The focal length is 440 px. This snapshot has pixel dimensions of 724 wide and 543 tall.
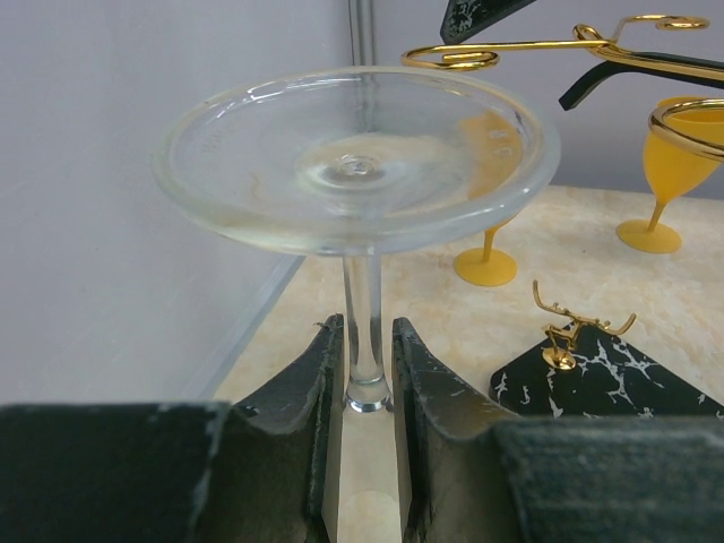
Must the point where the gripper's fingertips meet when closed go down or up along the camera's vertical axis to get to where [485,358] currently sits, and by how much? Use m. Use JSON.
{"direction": "down", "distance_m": 0.065}

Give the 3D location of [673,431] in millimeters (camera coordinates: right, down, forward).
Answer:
(23, 12, 33)

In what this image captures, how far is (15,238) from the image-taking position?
0.27 m

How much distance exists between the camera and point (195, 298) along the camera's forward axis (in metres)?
0.43

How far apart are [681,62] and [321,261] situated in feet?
1.37

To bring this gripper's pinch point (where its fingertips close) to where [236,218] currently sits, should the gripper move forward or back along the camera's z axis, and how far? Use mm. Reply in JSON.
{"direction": "back", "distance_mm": 54}

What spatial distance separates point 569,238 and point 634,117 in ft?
0.78

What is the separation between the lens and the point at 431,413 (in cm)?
7.4

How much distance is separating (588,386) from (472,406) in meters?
0.35

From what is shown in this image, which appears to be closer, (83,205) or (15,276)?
(15,276)

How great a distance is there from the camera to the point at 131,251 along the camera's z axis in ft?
1.15

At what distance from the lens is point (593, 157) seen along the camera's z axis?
0.70 metres

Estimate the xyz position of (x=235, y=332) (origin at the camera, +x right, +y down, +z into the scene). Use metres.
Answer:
(-0.144, 0.065, 0.482)

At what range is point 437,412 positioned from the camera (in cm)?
7.5

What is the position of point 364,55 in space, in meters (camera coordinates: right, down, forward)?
(-0.005, -0.344, 0.700)

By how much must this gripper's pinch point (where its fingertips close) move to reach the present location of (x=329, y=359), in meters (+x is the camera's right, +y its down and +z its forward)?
(-0.011, 0.003, -0.036)

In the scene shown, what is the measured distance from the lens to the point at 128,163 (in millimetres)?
334

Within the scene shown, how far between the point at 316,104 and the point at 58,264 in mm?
239

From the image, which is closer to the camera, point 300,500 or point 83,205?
point 300,500

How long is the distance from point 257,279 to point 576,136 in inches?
21.19

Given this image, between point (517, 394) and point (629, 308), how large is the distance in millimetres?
194

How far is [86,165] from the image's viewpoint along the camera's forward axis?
0.988 ft

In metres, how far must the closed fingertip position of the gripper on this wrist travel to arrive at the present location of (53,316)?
0.26

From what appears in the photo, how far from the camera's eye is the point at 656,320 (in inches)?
18.06

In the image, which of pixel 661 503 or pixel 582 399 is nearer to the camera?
pixel 661 503

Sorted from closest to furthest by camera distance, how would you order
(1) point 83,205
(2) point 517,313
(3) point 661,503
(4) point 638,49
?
1. (3) point 661,503
2. (1) point 83,205
3. (2) point 517,313
4. (4) point 638,49

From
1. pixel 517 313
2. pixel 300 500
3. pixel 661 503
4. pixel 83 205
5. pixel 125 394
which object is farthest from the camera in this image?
pixel 517 313
